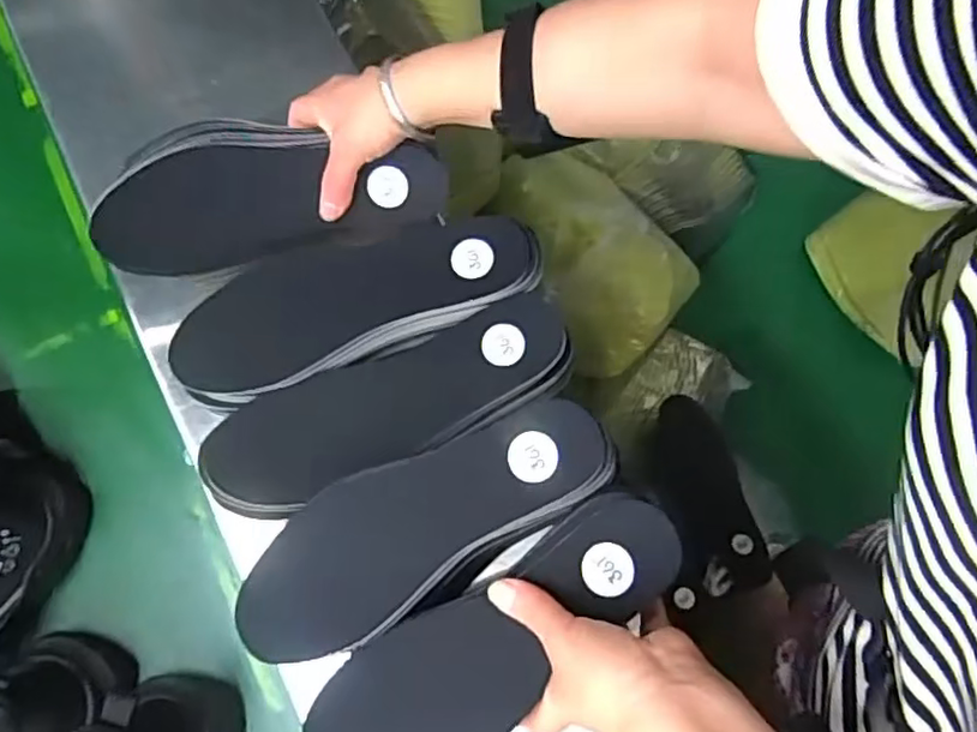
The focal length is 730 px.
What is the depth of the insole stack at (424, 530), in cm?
39.5
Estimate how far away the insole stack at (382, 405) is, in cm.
45.9
